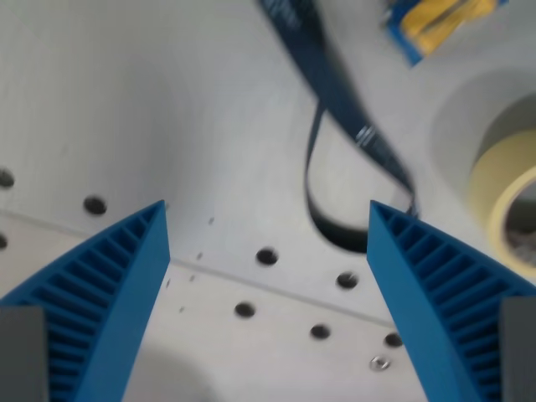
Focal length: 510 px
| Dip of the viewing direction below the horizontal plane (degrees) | 62 |
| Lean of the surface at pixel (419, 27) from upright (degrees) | 85 |
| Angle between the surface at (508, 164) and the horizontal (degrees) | 87 |
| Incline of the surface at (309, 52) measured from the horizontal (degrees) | 11 |
